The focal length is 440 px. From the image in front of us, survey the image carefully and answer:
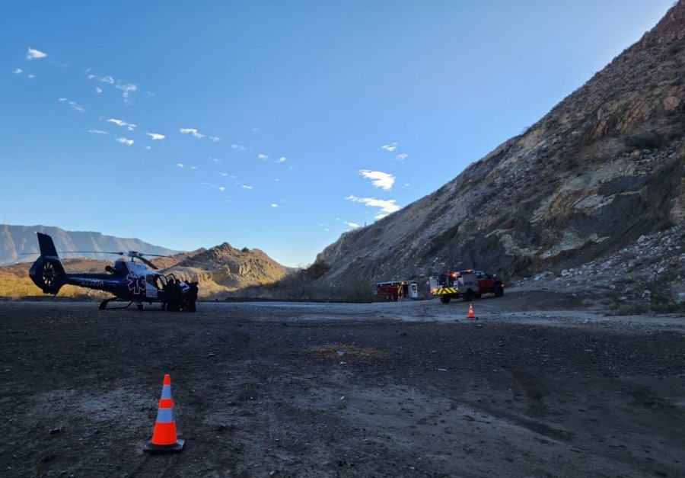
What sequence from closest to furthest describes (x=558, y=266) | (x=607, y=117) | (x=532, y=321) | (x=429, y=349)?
(x=429, y=349)
(x=532, y=321)
(x=558, y=266)
(x=607, y=117)

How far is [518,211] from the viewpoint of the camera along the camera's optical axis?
3594 centimetres

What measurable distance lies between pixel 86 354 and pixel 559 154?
1531 inches

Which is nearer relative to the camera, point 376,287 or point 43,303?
point 43,303

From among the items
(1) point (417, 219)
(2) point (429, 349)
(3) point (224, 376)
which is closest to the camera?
(3) point (224, 376)

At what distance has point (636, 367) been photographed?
8.88 m

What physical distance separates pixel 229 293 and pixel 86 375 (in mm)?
55988

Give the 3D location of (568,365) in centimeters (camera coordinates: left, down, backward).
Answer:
(-468, 261, -916)

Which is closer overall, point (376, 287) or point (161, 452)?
point (161, 452)

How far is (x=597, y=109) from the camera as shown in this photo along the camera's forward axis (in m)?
37.6

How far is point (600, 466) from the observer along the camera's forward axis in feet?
14.9

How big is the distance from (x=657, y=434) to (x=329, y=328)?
37.4 feet

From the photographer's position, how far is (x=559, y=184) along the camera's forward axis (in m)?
34.7

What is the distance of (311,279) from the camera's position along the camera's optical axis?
73.9 meters

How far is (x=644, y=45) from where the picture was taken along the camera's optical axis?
1617 inches

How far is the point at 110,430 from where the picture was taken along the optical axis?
17.0 feet

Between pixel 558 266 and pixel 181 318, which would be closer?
pixel 181 318

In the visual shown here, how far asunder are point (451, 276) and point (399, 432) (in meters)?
24.2

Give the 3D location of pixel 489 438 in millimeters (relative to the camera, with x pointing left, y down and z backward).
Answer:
(-1757, 2379, -5293)

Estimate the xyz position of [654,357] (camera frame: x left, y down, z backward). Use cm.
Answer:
(-675, 255, -959)

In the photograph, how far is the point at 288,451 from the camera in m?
4.71

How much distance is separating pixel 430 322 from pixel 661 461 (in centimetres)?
1326

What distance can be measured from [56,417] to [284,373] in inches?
150
